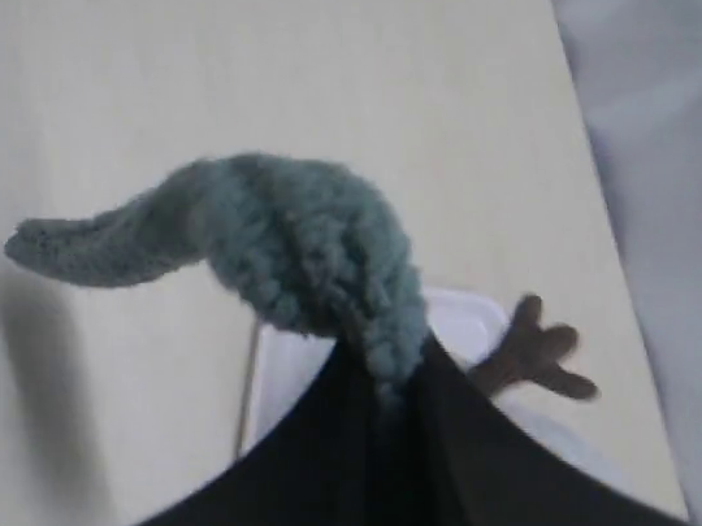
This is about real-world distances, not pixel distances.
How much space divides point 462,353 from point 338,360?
15.14 inches

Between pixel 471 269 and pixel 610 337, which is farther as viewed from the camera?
pixel 610 337

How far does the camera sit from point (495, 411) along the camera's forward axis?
8.6cm

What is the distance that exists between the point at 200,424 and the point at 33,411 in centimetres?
8.6

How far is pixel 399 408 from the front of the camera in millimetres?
103

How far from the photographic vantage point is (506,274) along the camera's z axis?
0.510m

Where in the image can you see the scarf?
(298,240)

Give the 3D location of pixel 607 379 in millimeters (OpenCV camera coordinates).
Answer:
(221, 100, 558)

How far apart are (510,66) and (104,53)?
1.106 ft

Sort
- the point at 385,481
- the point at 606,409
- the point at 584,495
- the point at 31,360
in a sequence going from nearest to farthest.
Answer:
the point at 584,495
the point at 385,481
the point at 31,360
the point at 606,409

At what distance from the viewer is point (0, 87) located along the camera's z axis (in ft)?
1.106

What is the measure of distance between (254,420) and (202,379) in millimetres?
40

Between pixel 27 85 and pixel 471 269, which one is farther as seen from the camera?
pixel 471 269

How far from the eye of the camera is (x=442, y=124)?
0.496 meters

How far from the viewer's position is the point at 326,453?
0.076 metres

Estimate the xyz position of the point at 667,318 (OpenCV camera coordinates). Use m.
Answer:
(0.273, 0.048, 0.557)

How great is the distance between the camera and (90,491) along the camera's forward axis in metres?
0.338

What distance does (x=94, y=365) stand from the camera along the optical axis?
13.57 inches
